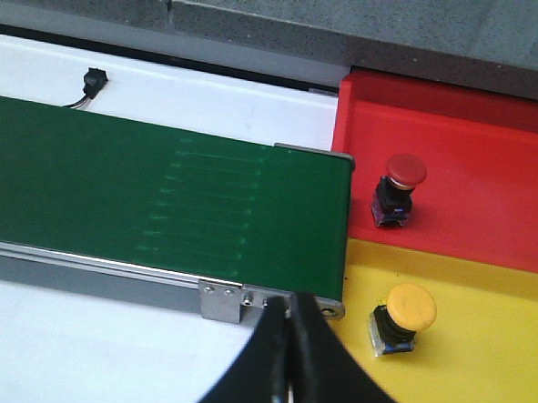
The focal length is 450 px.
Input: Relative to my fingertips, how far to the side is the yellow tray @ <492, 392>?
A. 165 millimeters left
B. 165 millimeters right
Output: B
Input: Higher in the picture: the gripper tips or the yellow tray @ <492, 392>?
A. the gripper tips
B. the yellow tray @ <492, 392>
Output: A
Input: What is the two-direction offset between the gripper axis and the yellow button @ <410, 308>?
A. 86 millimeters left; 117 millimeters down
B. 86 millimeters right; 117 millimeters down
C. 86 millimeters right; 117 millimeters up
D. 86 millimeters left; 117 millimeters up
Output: B
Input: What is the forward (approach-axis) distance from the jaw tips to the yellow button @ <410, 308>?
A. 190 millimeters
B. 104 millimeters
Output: A
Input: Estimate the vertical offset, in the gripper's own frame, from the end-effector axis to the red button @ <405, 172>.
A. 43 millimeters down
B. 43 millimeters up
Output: A
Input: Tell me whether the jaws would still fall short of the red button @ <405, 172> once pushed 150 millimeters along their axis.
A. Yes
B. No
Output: A
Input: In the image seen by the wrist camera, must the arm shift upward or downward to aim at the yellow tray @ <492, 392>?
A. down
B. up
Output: A
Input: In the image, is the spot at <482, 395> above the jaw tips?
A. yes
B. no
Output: B
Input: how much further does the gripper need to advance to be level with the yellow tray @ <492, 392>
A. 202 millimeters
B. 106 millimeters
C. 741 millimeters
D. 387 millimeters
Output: A
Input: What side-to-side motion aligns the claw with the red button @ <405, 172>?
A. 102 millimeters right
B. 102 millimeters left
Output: A
